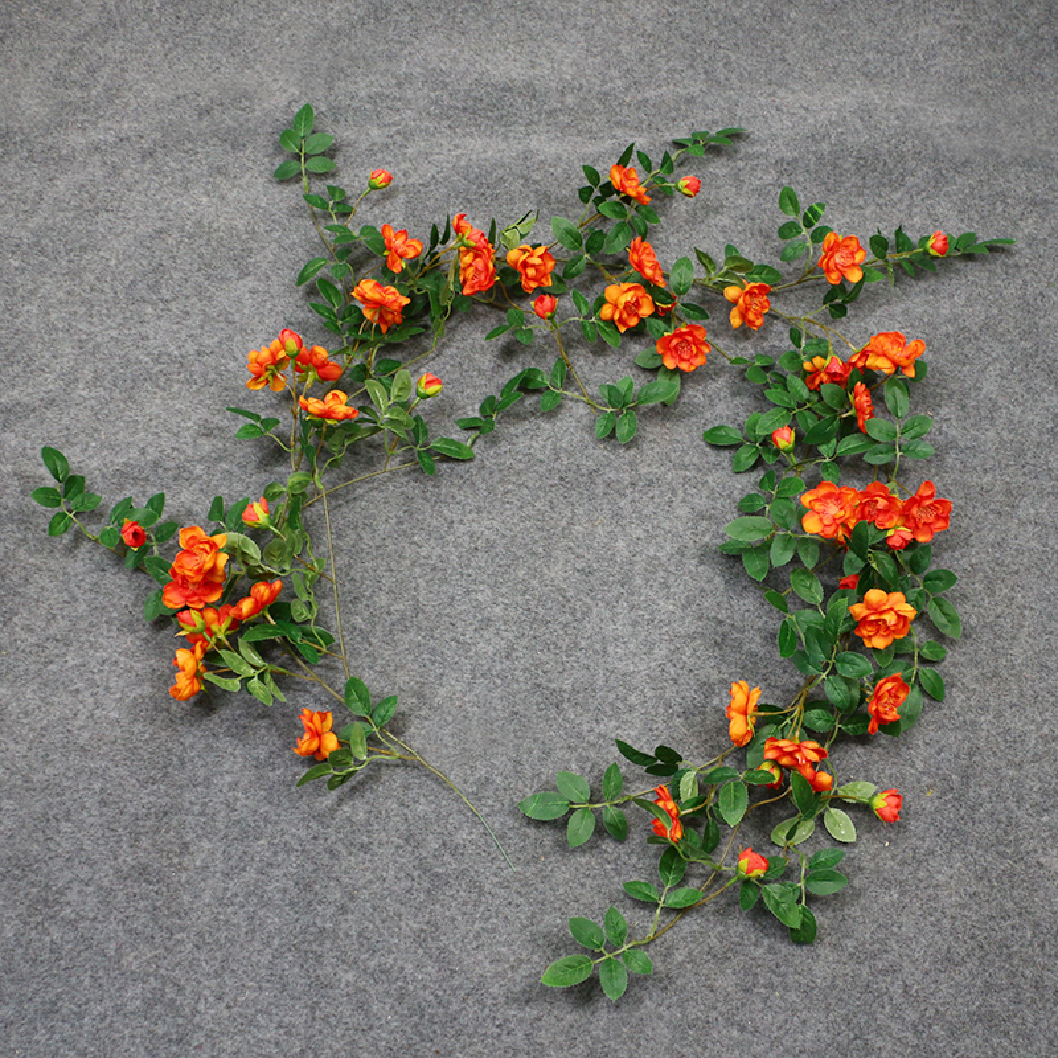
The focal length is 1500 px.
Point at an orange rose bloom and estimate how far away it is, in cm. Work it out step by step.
Pixel: (196, 570)
Edges: (179, 609), (209, 536)
Size in the image = √((209 - 179)² + (609 - 536)²) = 79 px
True size ≈ 7.0 cm
Distance = focal length × true size / size in the image = 1500 × 7.0 / 79 = 132.9 cm
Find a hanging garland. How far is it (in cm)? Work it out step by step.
Pixel: (780, 523)
Edges: (46, 450), (952, 635)
Size in the image = √((952 - 46)² + (635 - 450)²) = 925 px
True size ≈ 87.8 cm
Distance = focal length × true size / size in the image = 1500 × 87.8 / 925 = 142.4 cm
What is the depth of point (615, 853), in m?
1.318
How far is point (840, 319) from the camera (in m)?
1.577
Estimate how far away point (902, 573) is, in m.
1.409
